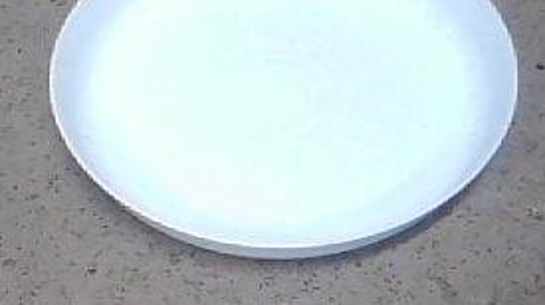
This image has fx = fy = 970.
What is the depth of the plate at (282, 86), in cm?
37.7
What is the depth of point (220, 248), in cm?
34.4
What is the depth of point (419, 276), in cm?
34.8
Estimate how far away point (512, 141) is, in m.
0.381
